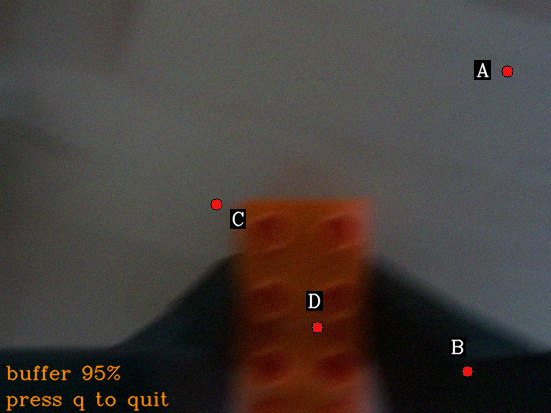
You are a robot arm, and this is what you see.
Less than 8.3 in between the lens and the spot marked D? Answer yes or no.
yes
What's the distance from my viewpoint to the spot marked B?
2.0 in
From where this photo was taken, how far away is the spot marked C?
4.3 in
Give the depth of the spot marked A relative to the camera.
3.8 in
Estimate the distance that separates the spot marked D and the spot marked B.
1.5 in
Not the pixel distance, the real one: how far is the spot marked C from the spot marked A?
3.3 in
